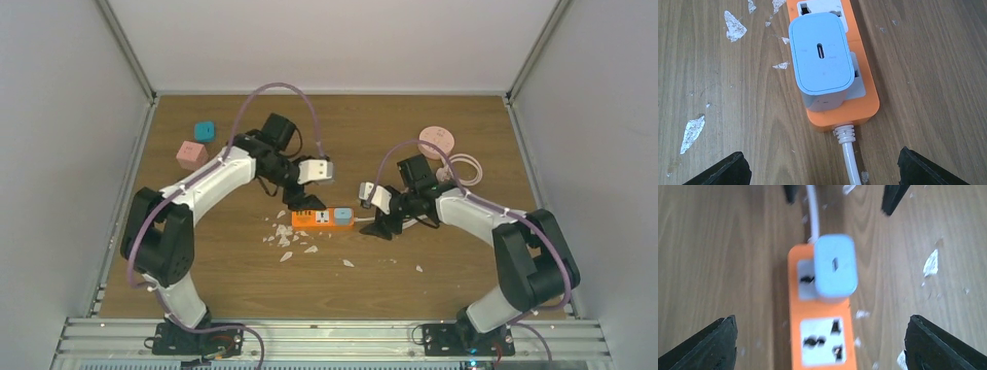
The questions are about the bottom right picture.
1. Compute the displacement from the fingertips to the strip at (822, 348) in the end-effector frame. (in inches)
0.1 inches right; 3.1 inches down; 2.5 inches forward.
2. Quick sanity check: is the plug at (833, 266) closer than 1.6 inches to the end effector tips?
Nope.
